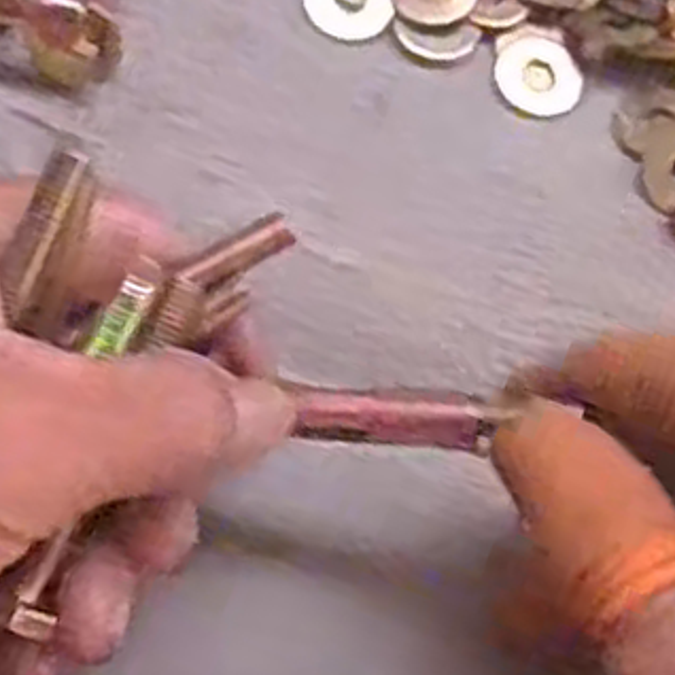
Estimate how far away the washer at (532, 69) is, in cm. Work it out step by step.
Opposite edges: (491, 75), (583, 75)
Physical size: about 2.2 cm
Size in the image = 583 - 491 = 92 px
Focal length: about 1410 px
Distance from the camera = focal length * physical size / size in the image = 1410 * 2.2 / 92 = 33.7 cm
